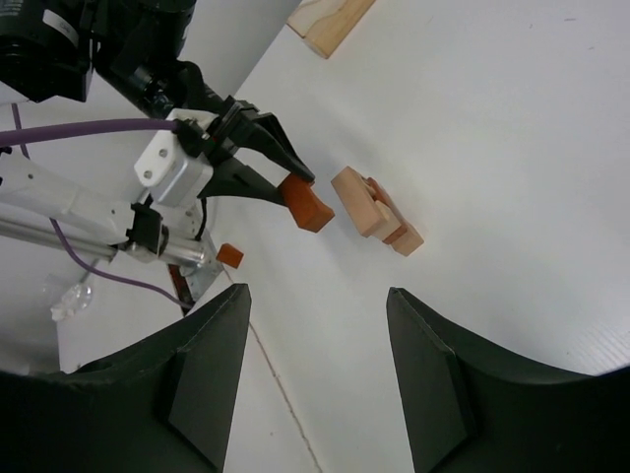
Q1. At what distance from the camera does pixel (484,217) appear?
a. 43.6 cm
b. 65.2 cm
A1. a. 43.6 cm

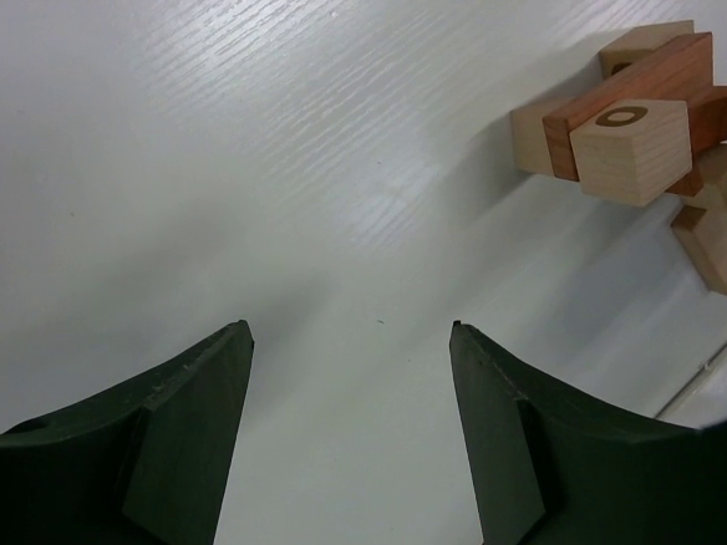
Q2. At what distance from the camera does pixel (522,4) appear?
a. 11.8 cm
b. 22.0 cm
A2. b. 22.0 cm

